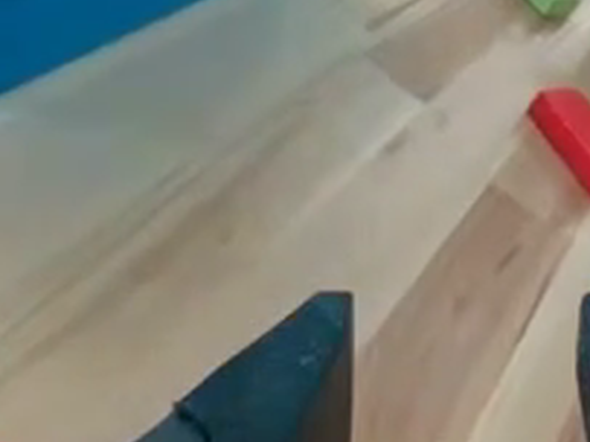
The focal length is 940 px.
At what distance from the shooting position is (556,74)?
502 millimetres

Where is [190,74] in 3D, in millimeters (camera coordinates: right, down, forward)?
(-39, -57, 369)

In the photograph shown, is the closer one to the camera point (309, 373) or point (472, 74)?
point (309, 373)

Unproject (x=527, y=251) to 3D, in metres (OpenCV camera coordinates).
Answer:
(0.096, 0.012, 0.382)

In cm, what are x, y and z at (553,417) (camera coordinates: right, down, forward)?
(9.1, 6.9, 32.5)

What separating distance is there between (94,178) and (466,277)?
0.141m

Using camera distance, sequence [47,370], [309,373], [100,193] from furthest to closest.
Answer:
1. [100,193]
2. [47,370]
3. [309,373]

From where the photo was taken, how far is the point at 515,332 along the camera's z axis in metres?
0.347

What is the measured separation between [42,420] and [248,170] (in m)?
0.126

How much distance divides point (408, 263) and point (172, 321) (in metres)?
0.098

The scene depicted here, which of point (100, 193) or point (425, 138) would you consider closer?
point (100, 193)

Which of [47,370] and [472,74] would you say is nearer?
[47,370]

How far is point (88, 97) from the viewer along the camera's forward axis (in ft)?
1.104

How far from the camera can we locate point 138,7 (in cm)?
35.3

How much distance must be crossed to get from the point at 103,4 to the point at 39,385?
0.440ft

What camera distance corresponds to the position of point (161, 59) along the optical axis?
366 mm

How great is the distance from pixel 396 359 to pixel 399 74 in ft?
0.543

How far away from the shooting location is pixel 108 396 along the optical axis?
266 mm

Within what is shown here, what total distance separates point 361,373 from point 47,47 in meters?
0.148

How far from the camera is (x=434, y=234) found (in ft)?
1.199

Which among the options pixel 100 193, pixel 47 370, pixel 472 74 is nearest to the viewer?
pixel 47 370

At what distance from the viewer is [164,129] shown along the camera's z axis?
0.342m

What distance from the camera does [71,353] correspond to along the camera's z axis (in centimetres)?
26.9
